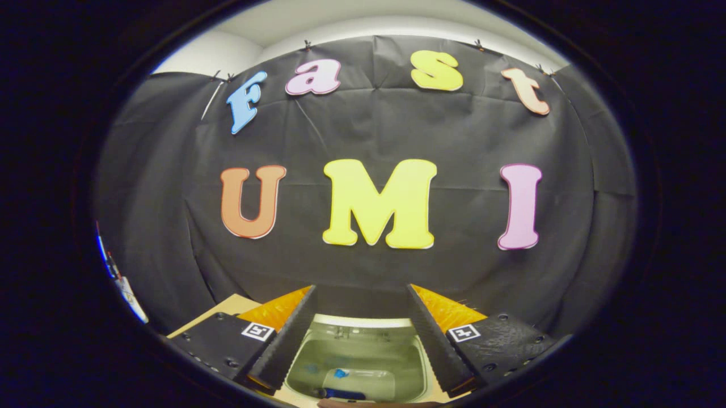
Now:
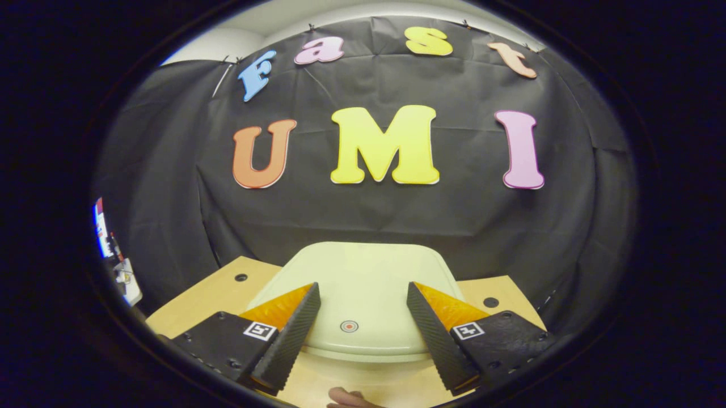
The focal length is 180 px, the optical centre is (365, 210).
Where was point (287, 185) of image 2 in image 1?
[279, 238]
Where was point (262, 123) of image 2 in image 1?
[250, 164]
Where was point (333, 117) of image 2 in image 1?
[325, 169]
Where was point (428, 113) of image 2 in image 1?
[428, 169]
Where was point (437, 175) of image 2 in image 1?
[431, 240]
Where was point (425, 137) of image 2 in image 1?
[423, 200]
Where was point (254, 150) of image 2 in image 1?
[242, 196]
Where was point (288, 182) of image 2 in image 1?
[279, 236]
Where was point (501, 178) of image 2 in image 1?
[495, 241]
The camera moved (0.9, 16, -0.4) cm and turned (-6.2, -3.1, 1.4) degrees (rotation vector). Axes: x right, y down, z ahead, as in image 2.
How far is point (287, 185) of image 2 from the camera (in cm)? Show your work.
In image 1: (279, 238)
Lens distortion: too large to triangulate
Estimated depth ≈ 59.5 cm
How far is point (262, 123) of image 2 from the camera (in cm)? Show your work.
In image 1: (250, 164)
Lens distortion: too large to triangulate
Estimated depth ≈ 56.6 cm
